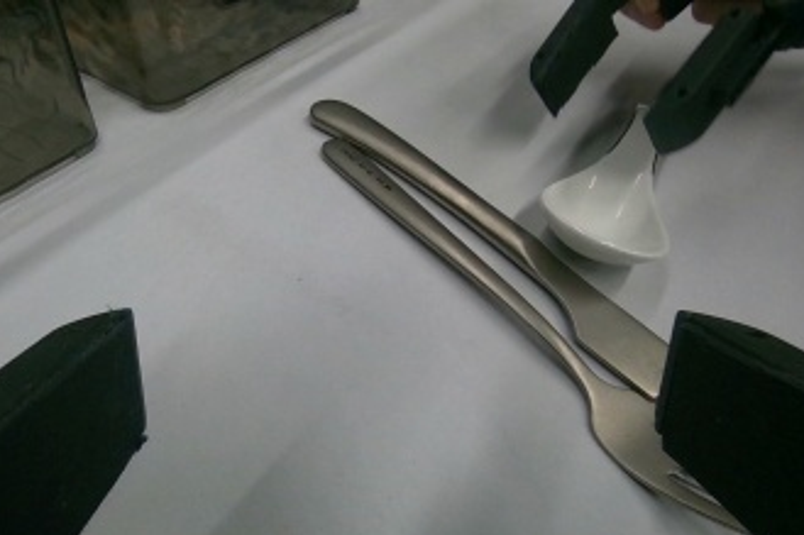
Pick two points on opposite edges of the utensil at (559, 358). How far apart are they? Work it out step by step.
True span ≈ 16.7 cm
Opposite edges: (341, 140), (728, 527)
Span in the image = sqrt((728 - 341)^2 + (527 - 140)^2) = 547 px
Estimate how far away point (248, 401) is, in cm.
13.6
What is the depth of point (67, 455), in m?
0.069
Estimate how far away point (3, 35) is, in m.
0.151
